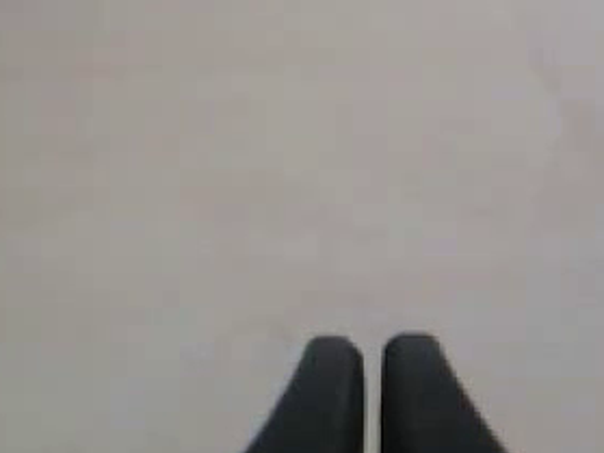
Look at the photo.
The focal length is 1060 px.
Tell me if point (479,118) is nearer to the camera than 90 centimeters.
Yes

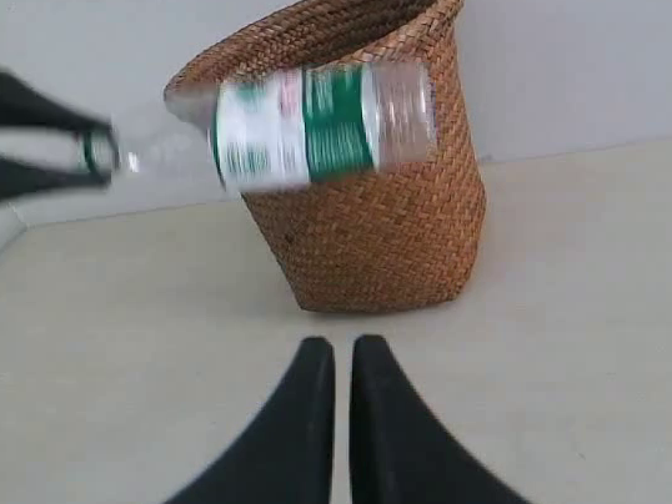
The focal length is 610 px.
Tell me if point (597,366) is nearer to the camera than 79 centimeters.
Yes

